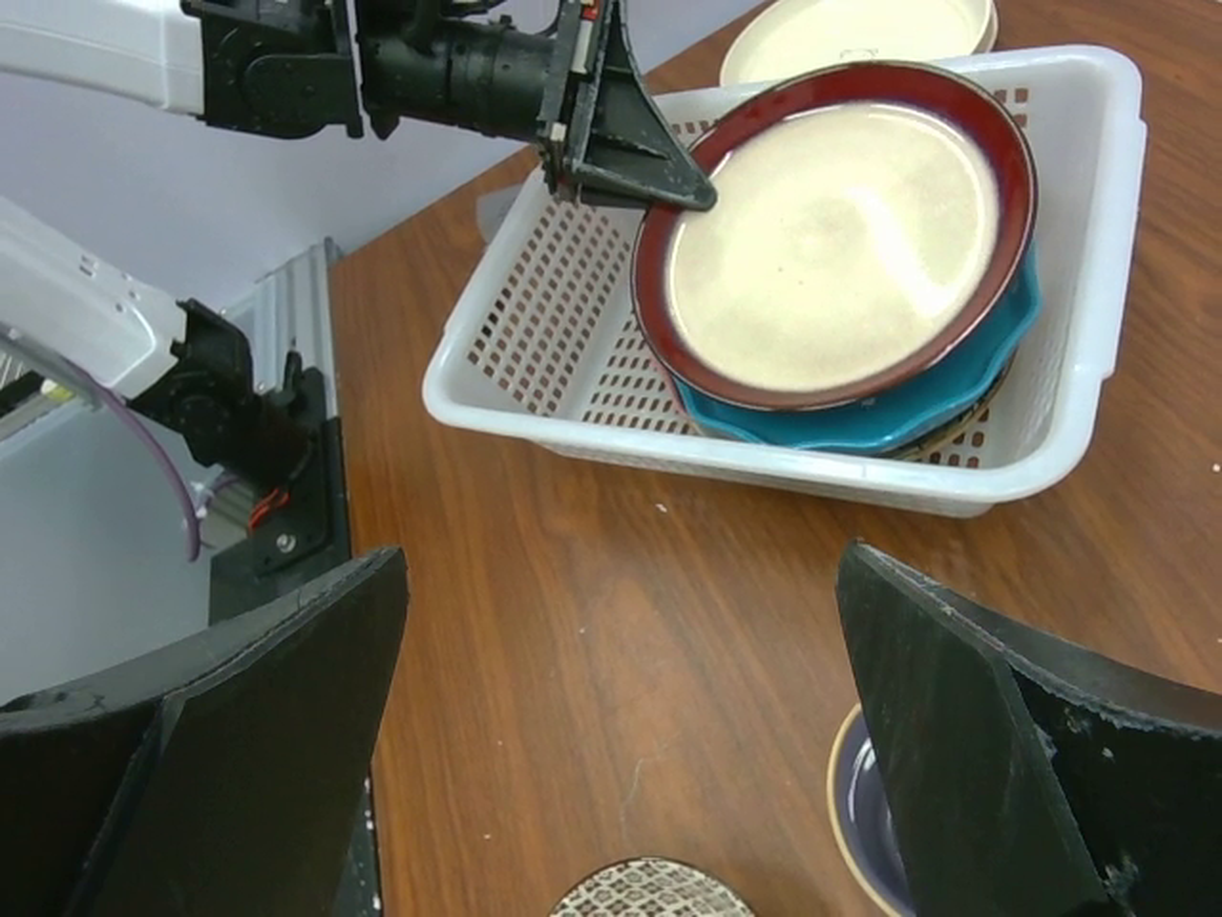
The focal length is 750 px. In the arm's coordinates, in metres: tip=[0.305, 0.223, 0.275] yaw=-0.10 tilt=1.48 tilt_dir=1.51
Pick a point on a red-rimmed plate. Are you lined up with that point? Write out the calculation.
Red-rimmed plate: pixel (940, 94)
Spot straight below the gripper: (833, 797)
Gap right in the image ~ 0.118 m
Gap up in the image ~ 0.289 m
Image right, in the arm's axes = (cos(yaw), sin(yaw)) = (cos(-0.10), sin(-0.10)) = (0.995, -0.100)
Image up, in the arm's axes = (-sin(yaw), cos(yaw)) = (0.100, 0.995)
Move = gap right * image right + gap up * image up = 0.118 * (0.995, -0.100) + 0.289 * (0.100, 0.995) = (0.146, 0.276) m
New position = tip + move = (0.305, 0.223) + (0.146, 0.276) = (0.451, 0.499) m
Length of the move = sqrt(0.146**2 + 0.276**2) = 0.312 m
Lined up (within 0.02 m)? 0.312 >= 0.02, so no
